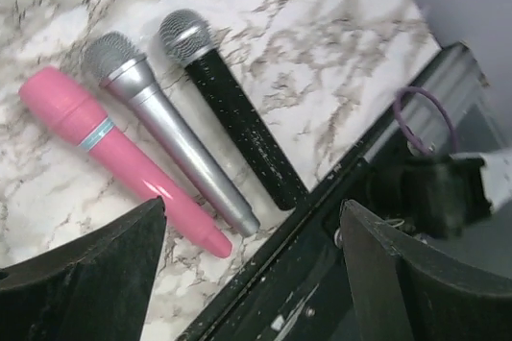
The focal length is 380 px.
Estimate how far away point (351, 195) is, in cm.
48.2
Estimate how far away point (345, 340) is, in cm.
46.8
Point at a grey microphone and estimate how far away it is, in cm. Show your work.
Location: (122, 70)
Opposite edges: (94, 40), (251, 208)
Span in the image = √((251 − 94)² + (208 − 40)²) = 230 px
Actual span ≈ 21.2 cm
Depth = focal length × actual span / span in the image = 380 × 21.2 / 230 = 35.0 cm
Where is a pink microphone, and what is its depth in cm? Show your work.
Location: (72, 113)
Opposite edges: (30, 79), (217, 228)
Span in the image = √((217 − 30)² + (228 − 79)²) = 239 px
Actual span ≈ 20.5 cm
Depth = focal length × actual span / span in the image = 380 × 20.5 / 239 = 32.6 cm
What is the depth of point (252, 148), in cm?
38.4
